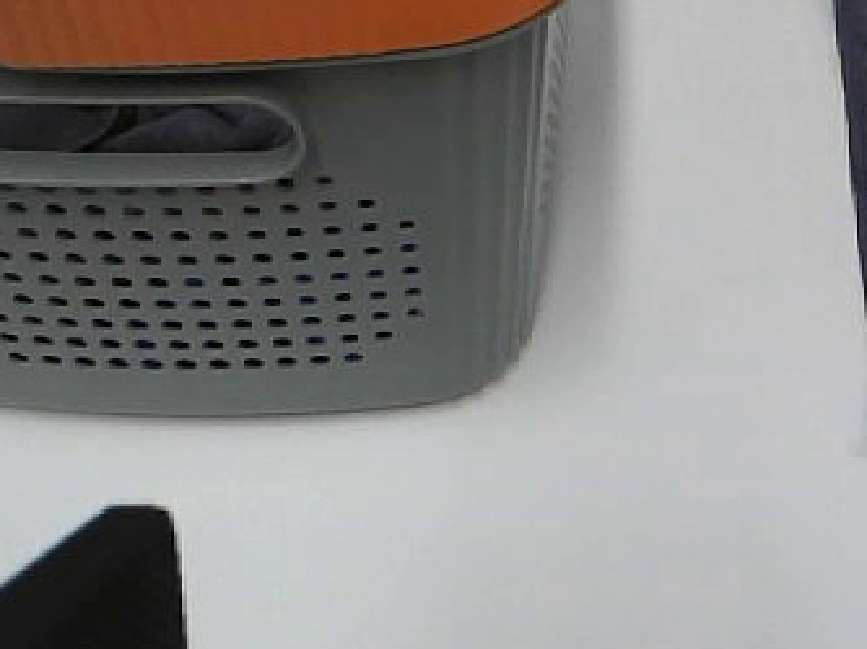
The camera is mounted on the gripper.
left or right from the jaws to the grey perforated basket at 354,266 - left
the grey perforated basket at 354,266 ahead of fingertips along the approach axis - 241 mm
